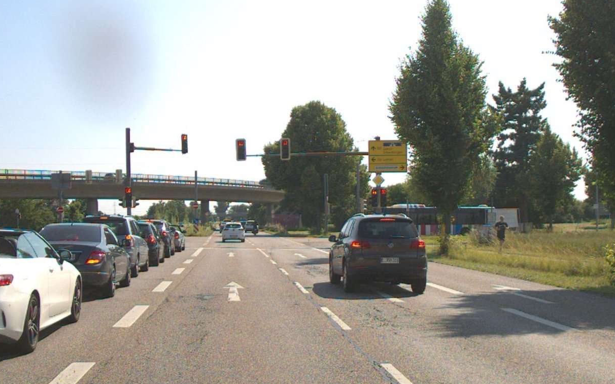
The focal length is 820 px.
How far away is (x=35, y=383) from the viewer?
24.6 ft

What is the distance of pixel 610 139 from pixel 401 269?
8.14m

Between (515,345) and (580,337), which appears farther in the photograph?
(580,337)

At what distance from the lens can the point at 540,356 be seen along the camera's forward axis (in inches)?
380

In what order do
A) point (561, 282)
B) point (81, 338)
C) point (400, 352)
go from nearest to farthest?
point (400, 352) → point (81, 338) → point (561, 282)

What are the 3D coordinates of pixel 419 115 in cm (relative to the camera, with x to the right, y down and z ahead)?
(529, -344, 3947)

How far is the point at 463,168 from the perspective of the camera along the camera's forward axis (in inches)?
1575

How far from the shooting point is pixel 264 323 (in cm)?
1212

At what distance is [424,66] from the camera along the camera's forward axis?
40.4m

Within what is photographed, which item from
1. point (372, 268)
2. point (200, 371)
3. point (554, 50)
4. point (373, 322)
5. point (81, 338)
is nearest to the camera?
point (200, 371)

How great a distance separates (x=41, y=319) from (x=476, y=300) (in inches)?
369

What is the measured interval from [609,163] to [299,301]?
1083 cm

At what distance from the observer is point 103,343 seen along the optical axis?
10033mm

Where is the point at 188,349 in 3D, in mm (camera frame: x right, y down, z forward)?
(-1402, 1770, 9543)

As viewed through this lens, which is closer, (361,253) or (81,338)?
(81,338)

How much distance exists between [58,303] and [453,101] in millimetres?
30618

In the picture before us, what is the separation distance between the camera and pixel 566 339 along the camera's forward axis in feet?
36.7

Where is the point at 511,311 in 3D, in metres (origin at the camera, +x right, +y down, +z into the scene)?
(3.54, 1.98, 14.46)

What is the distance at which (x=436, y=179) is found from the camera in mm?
40099

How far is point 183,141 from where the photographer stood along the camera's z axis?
51555 mm

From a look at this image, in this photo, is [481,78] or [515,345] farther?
[481,78]

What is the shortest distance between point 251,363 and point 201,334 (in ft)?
7.66

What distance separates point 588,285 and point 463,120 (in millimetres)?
19400
